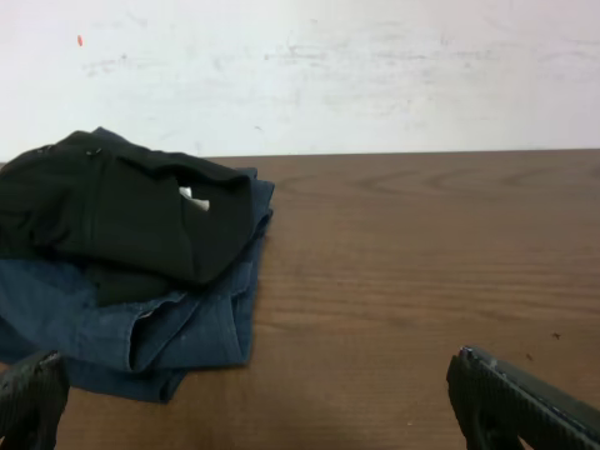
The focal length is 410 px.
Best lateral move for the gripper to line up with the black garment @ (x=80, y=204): left.
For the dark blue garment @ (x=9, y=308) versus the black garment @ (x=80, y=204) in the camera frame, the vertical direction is down.
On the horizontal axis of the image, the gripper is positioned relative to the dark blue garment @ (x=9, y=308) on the right.
